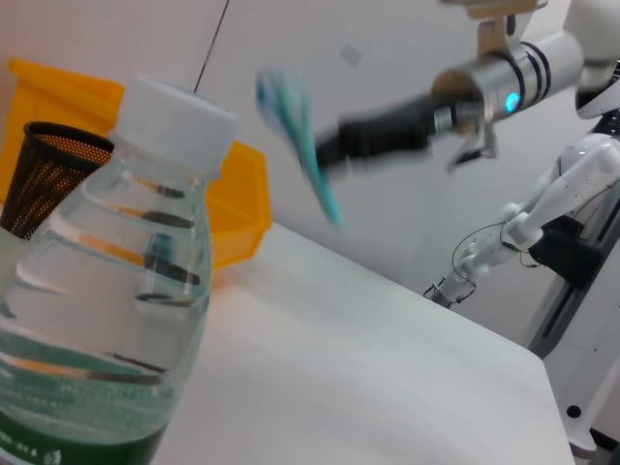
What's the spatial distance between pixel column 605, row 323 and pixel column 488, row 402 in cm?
150cm
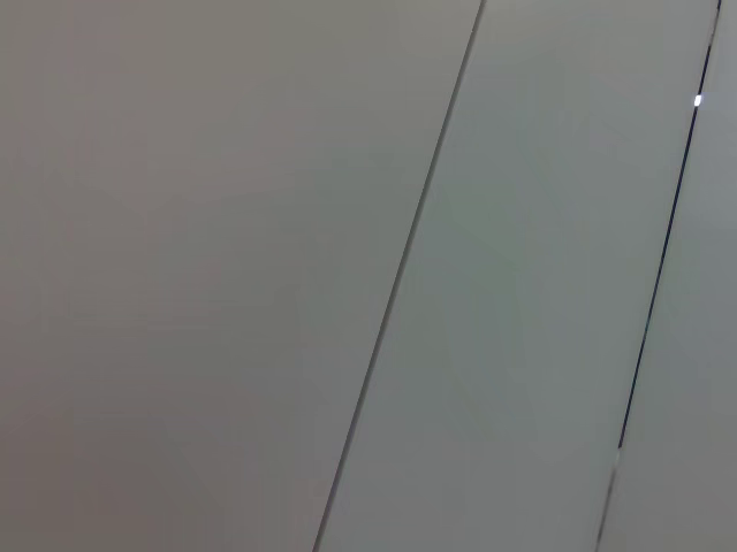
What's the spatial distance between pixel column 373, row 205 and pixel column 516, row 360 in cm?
20cm
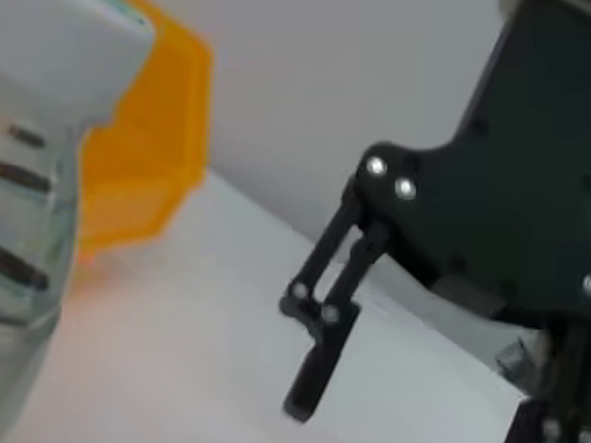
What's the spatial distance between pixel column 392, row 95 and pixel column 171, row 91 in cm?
32cm
